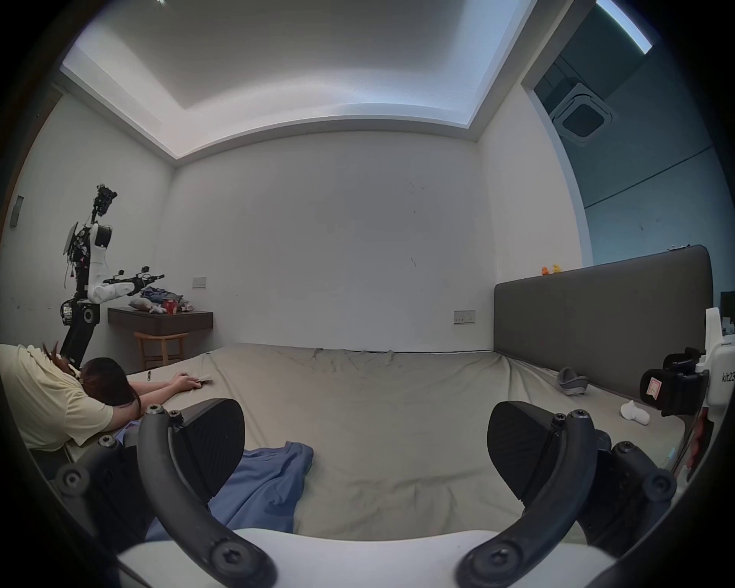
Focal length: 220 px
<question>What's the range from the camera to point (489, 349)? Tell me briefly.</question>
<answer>Close to 4.9 feet.</answer>
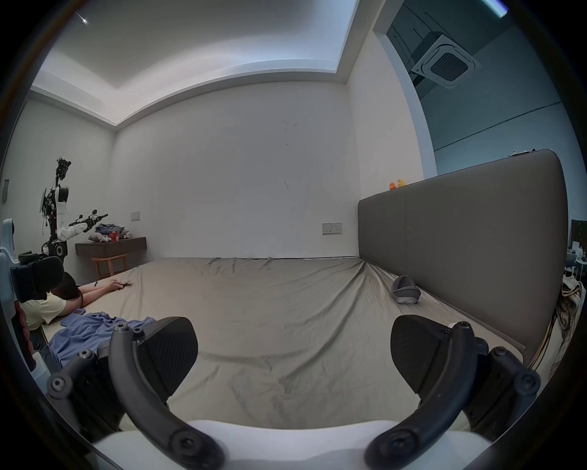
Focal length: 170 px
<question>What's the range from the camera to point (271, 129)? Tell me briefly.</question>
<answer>Close to 4.8 feet.</answer>
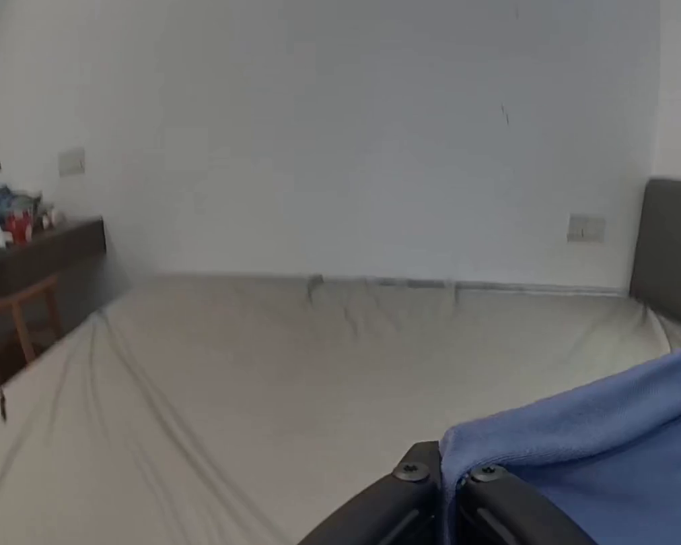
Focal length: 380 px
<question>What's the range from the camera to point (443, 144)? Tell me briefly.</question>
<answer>Close to 4.2 feet.</answer>
